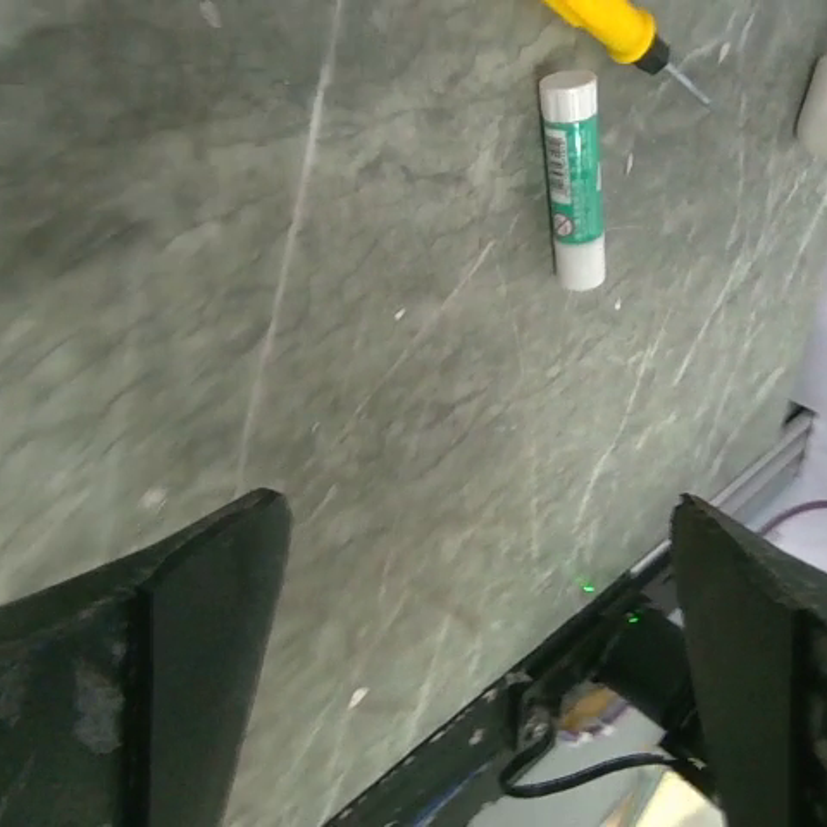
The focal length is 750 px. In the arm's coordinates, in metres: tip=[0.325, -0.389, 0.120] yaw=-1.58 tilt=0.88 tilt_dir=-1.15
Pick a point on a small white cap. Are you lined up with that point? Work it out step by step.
Small white cap: pixel (567, 87)
Where the gripper would land, going straight down: (208, 343)
Offset right in the picture ≈ 0.134 m
Offset up in the picture ≈ 0.056 m
Picture right, in the arm's axes = (cos(yaw), sin(yaw)) = (cos(-1.58), sin(-1.58)) = (-0.009, -1.000)
Picture up, in the arm's axes = (-sin(yaw), cos(yaw)) = (1.000, -0.009)
Move = offset right · picture right + offset up · picture up = 0.134 · (-0.009, -1.000) + 0.056 · (1.000, -0.009) = (0.055, -0.135) m
Goal = tip + move = (0.325, -0.389) + (0.055, -0.135) = (0.380, -0.524) m
Length of the move = √(0.055² + (-0.135)²) = 0.146 m
Lined up (within 0.02 m)? 0.146 ≥ 0.02, so no
